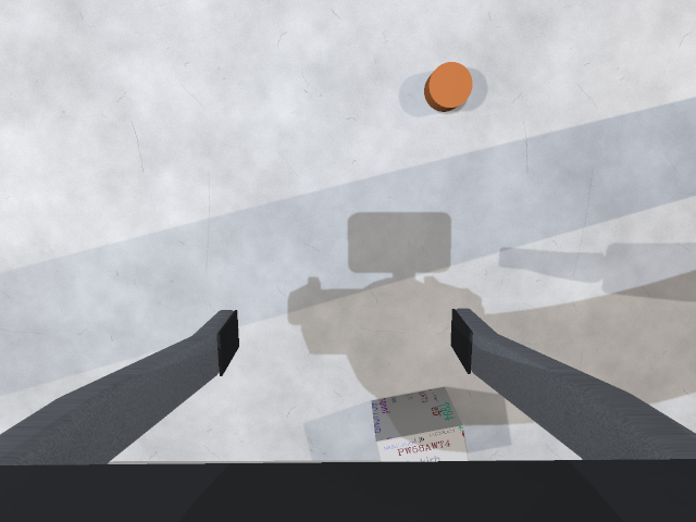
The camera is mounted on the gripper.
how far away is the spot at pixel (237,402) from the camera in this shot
15.0 inches
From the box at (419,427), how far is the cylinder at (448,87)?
9.6 inches
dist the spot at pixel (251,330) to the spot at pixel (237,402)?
2.6 inches
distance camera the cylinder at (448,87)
12.4 inches
